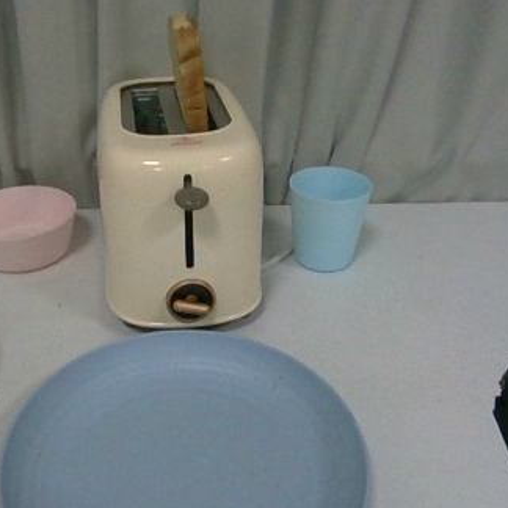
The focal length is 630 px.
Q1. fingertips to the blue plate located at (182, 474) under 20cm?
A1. no

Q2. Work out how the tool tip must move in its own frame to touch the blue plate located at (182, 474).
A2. right: 0.1cm; down: 25.1cm; forward: 19.1cm

